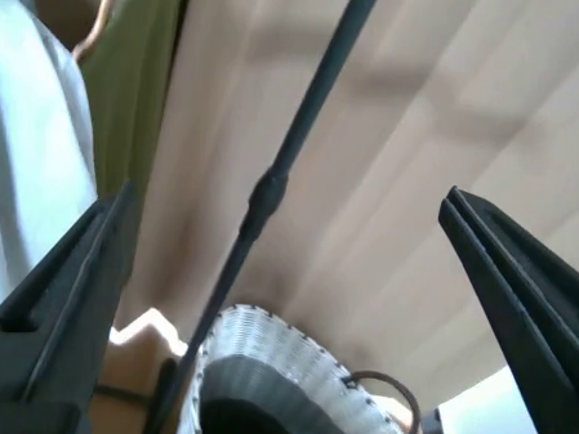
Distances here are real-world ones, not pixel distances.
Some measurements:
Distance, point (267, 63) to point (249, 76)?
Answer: Approx. 3.6 centimetres
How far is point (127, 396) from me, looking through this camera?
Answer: Approx. 100.9 centimetres
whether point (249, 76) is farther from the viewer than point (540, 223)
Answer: No
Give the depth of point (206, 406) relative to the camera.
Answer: Approx. 94.6 centimetres
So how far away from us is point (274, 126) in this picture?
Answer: Approx. 72.9 centimetres
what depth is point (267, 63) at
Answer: Approx. 64.0 centimetres
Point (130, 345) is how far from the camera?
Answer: Approx. 108.3 centimetres
